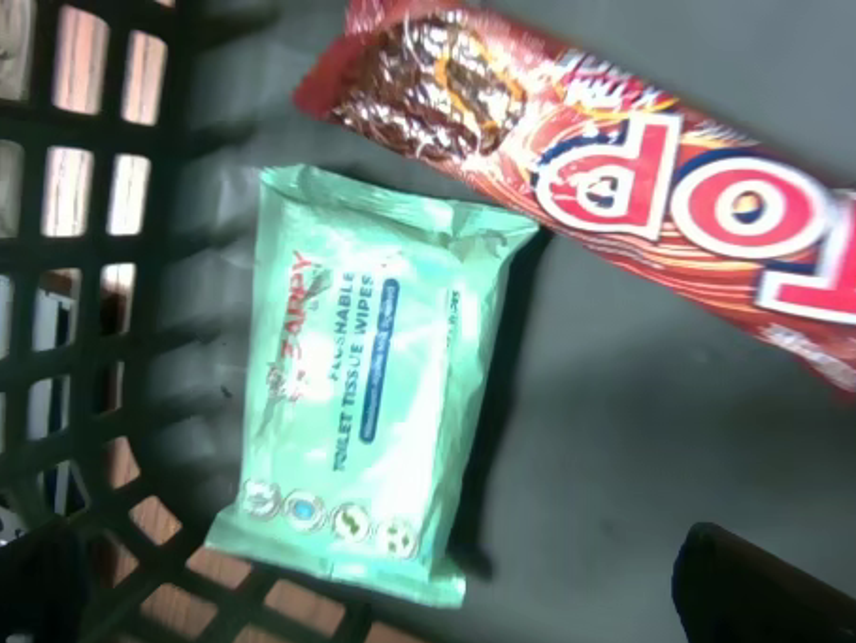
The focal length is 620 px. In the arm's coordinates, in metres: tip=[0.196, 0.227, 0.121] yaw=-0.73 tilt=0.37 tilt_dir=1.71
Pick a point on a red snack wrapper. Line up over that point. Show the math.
Red snack wrapper: pixel (821, 264)
Going straight down, the gripper lands at: (456, 397)
Error right in the picture ~ 0.085 m
Error up in the picture ~ 0.041 m
Picture right, in the arm's axes = (cos(yaw), sin(yaw)) = (cos(-0.73), sin(-0.73)) = (0.745, -0.667)
Picture up, in the arm's axes = (-sin(yaw), cos(yaw)) = (0.667, 0.745)
Move = error right * picture right + error up * picture up = 0.085 * (0.745, -0.667) + 0.041 * (0.667, 0.745) = (0.091, -0.026) m
New position = tip + move = (0.196, 0.227) + (0.091, -0.026) = (0.287, 0.201) m
Length of the move = sqrt(0.091**2 + (-0.026)**2) = 0.095 m
Lined up before the move (within 0.02 m)? 0.095 >= 0.02, so no
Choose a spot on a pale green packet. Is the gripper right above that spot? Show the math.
Pale green packet: pixel (381, 261)
Going straight down, the gripper lands at: (456, 397)
Error right in the picture ~ -0.023 m
Error up in the picture ~ 0.038 m
Picture right, in the arm's axes = (cos(yaw), sin(yaw)) = (cos(-0.73), sin(-0.73)) = (0.745, -0.667)
Picture up, in the arm's axes = (-sin(yaw), cos(yaw)) = (0.667, 0.745)
Move = error right * picture right + error up * picture up = -0.023 * (0.745, -0.667) + 0.038 * (0.667, 0.745) = (0.008, 0.044) m
New position = tip + move = (0.196, 0.227) + (0.008, 0.044) = (0.204, 0.271) m
Length of the move = sqrt(0.008**2 + 0.044**2) = 0.045 m
Lined up (within 0.02 m)? 0.045 >= 0.02, so no
